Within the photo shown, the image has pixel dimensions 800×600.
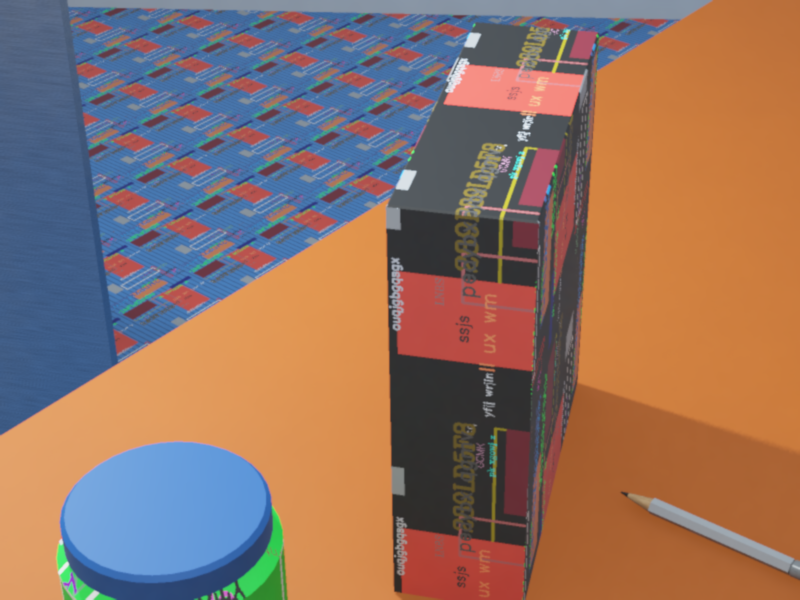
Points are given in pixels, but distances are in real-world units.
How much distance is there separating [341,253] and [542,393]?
0.315 m

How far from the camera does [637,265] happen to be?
37.82 inches

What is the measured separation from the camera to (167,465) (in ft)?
2.040

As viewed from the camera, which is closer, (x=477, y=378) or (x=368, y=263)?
(x=477, y=378)

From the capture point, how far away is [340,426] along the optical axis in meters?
0.832

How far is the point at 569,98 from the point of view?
686 millimetres

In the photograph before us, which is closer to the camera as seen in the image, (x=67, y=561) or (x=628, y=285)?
(x=67, y=561)

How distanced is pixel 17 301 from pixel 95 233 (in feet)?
0.412

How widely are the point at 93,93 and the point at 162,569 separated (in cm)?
263.7

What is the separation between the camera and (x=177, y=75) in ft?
10.399

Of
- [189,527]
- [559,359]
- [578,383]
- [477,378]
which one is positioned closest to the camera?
[189,527]

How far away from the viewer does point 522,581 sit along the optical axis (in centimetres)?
70.4

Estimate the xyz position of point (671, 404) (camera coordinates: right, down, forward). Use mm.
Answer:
(147, 57, 844)

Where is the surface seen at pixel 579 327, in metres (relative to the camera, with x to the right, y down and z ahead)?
(0.096, 0.015, 0.832)

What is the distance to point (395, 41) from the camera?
329.3 cm

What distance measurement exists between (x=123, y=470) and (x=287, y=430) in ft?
0.709

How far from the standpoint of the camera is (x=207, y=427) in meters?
0.833
